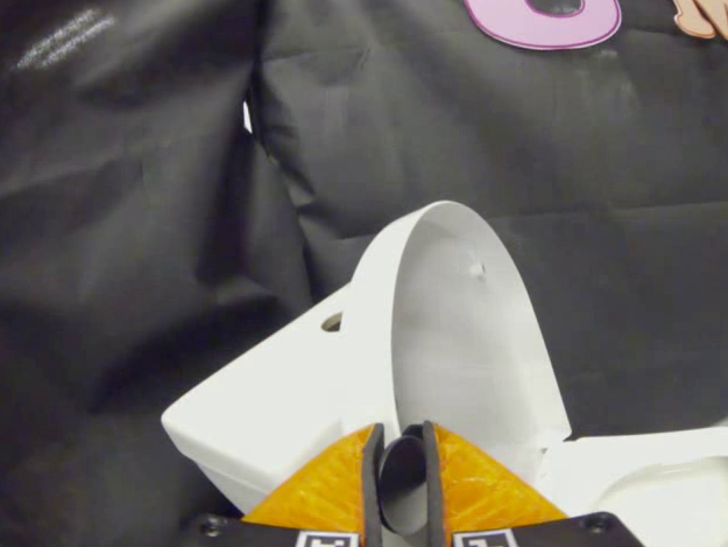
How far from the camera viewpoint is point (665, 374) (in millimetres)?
563

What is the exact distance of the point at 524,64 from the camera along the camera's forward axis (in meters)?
0.461

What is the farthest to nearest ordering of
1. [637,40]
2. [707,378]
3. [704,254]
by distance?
1. [707,378]
2. [704,254]
3. [637,40]

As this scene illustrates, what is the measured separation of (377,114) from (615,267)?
0.477 m

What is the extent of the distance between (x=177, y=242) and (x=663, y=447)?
60.3cm

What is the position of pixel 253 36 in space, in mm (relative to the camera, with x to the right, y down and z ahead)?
(-180, -403, 450)

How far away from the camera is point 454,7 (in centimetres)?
45.2

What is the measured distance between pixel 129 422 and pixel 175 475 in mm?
64

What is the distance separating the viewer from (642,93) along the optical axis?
42.0 cm

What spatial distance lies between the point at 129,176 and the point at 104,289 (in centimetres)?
11.7

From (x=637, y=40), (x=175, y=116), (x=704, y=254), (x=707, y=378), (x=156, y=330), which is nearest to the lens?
(x=156, y=330)

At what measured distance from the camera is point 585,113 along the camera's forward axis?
463 mm

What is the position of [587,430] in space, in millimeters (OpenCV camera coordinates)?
(463, 386, 642)

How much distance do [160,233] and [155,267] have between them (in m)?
0.036

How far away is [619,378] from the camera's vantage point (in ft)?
1.933

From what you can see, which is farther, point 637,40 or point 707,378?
point 707,378

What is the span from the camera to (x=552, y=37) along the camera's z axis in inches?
16.85

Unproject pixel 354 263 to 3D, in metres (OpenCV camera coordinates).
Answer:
(-0.015, -0.019, 0.608)

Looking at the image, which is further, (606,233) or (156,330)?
(606,233)

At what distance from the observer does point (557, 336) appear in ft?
1.952

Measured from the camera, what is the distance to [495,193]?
21.45 inches

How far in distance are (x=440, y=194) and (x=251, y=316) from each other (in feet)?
1.138

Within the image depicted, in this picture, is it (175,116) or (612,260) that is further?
(612,260)
